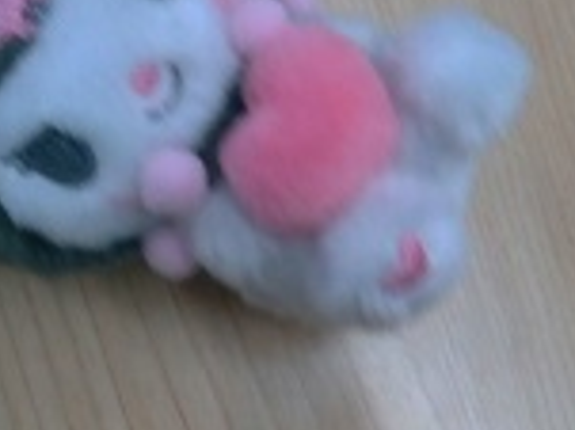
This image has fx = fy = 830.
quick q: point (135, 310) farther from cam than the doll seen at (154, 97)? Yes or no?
Yes.
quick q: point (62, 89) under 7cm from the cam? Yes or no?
No.
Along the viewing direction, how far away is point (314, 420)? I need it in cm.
16.2cm.
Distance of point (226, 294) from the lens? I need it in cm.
16.5cm.
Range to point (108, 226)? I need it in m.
0.125m.
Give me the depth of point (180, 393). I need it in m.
0.159m.
